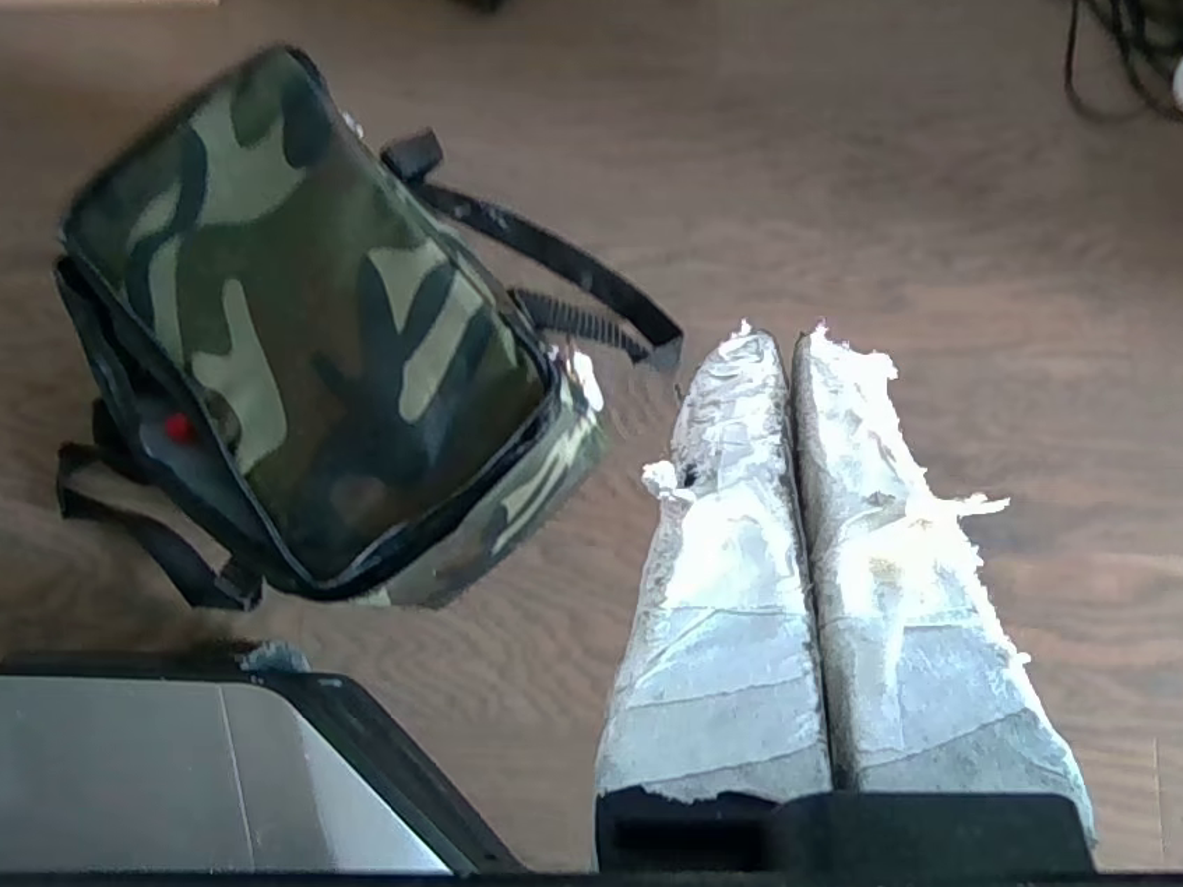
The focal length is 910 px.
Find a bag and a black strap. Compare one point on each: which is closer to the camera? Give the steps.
Bag: pixel (347, 404), depth: about 52.0 cm
Black strap: pixel (415, 152), depth: about 60.5 cm
Comparison: 52.0 < 60.5
Closer: bag
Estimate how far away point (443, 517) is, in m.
0.506
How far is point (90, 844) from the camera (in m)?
0.402
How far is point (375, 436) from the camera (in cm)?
51.9
